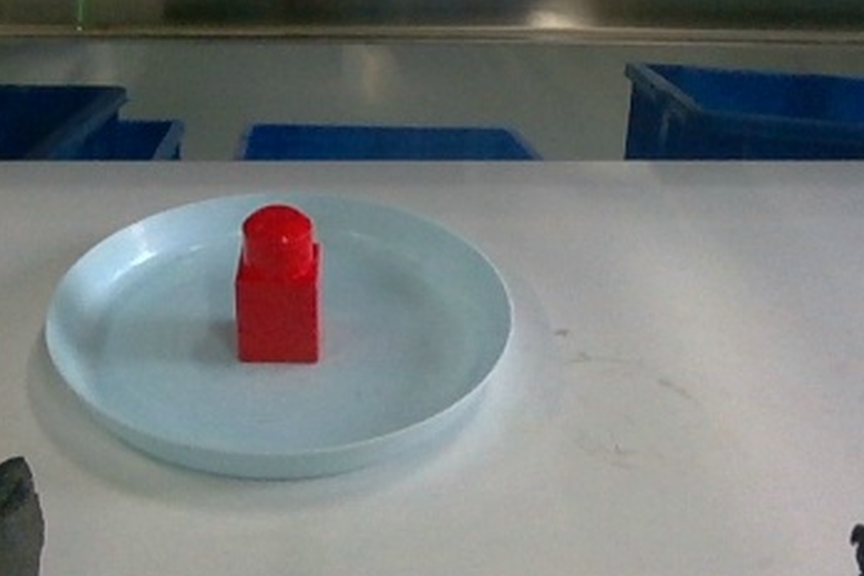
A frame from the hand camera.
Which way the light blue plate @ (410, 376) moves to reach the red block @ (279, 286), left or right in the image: left.
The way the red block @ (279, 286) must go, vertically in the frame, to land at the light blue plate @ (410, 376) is down.
